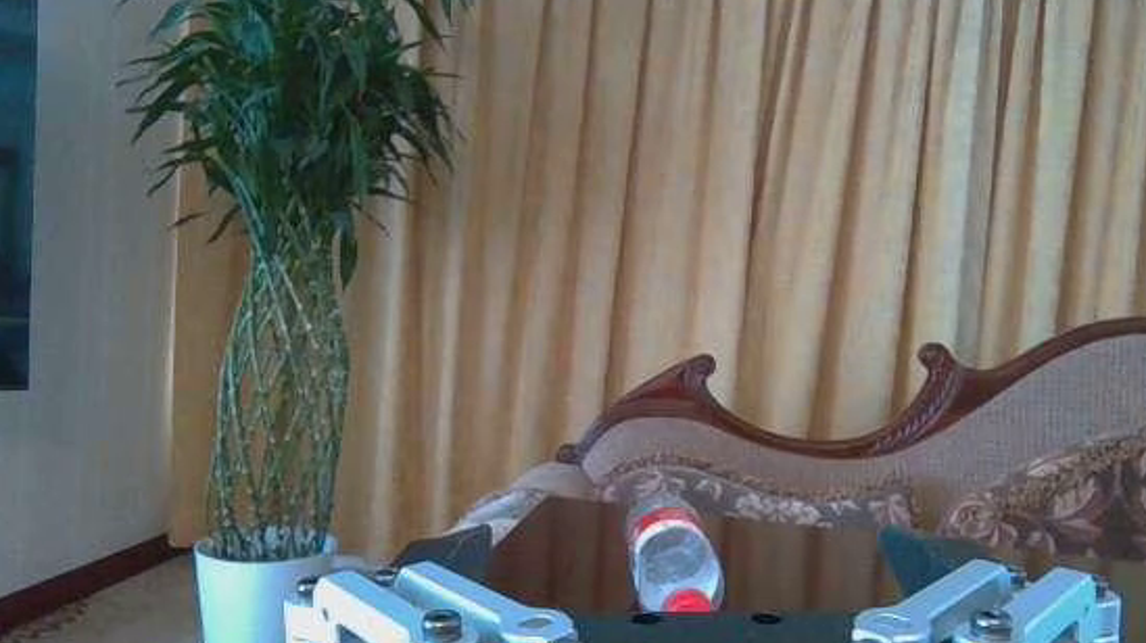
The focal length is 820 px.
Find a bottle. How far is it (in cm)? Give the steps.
Location: (675, 556)
Edge pixels: (631, 559), (713, 548)
Apparent size = √((713 - 631)² + (559 - 548)²) = 83 px
Real size ≈ 6.0 cm
Depth = focal length · real size / apparent size = 820 · 6.0 / 83 = 59.3 cm
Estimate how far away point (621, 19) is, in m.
2.529
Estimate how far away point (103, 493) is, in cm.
248.4
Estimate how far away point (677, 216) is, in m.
2.549
